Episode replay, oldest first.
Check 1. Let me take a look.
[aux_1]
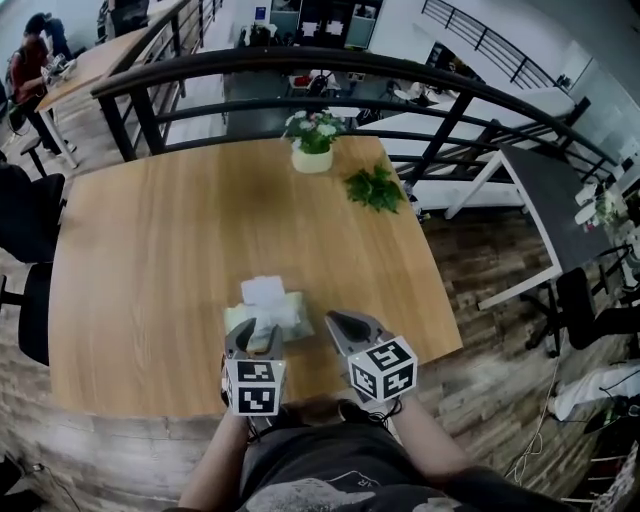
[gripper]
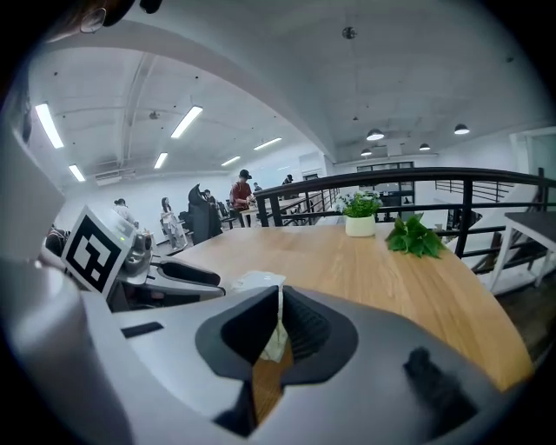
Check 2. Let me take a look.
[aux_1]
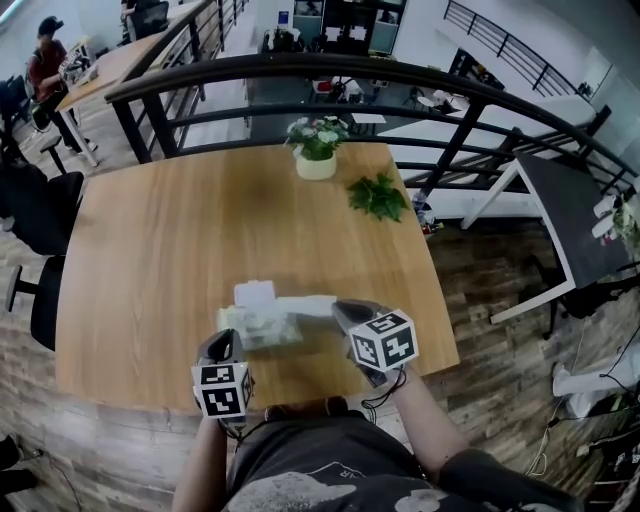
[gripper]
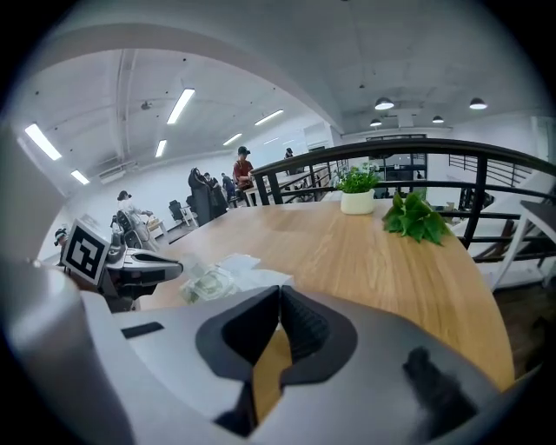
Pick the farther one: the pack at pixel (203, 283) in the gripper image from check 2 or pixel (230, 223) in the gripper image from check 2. Pixel (230, 223) in the gripper image from check 2
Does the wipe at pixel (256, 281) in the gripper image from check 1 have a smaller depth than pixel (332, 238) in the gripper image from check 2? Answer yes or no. Yes
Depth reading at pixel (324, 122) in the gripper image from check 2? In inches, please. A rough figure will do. ~156 inches
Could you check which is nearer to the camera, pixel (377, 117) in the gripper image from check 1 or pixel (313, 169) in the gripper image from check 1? Pixel (377, 117) in the gripper image from check 1
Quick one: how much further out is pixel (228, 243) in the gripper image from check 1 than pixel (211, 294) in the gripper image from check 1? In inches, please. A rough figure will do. ~22 inches
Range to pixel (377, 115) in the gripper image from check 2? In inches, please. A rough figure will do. ~140 inches
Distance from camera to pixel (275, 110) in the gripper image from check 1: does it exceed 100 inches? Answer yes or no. No
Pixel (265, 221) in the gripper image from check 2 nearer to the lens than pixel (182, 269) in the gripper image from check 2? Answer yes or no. No
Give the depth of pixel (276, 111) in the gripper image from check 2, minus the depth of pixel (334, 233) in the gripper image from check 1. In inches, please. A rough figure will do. 121 inches
